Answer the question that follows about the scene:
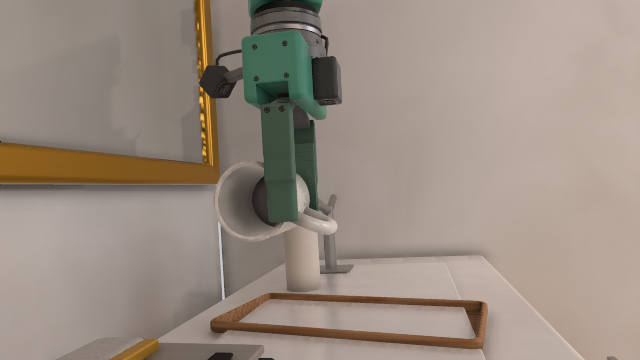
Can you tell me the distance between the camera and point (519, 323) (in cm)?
59.0

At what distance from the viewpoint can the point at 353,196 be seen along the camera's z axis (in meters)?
1.234

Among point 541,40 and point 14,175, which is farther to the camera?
point 541,40

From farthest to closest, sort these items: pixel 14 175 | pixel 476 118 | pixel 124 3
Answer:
pixel 476 118, pixel 124 3, pixel 14 175

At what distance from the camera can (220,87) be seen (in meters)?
0.409

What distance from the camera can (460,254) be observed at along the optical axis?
3.840ft

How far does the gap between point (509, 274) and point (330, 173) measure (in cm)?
55.3

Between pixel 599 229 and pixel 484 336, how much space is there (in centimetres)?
76.4

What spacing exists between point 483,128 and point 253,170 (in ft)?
3.066

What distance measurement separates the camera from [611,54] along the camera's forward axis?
1099 millimetres

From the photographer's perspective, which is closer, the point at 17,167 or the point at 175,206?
the point at 17,167

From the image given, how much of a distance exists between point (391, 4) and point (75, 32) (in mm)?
815

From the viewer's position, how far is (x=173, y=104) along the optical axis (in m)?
1.066

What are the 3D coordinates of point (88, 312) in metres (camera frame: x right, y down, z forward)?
(-0.417, 0.239, 0.778)

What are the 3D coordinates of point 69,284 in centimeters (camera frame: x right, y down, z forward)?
(-42.9, 17.9, 74.0)

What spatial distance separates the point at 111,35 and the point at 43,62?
0.641 ft

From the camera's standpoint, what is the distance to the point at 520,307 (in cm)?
66.4

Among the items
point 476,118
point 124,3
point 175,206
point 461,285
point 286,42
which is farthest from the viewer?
point 476,118

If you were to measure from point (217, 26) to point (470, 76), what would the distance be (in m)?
0.766

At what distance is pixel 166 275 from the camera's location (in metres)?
1.026

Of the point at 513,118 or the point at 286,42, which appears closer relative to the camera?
the point at 286,42

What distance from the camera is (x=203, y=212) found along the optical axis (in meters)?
1.227

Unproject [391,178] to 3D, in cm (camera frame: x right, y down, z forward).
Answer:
(20.1, -0.4, 121.2)
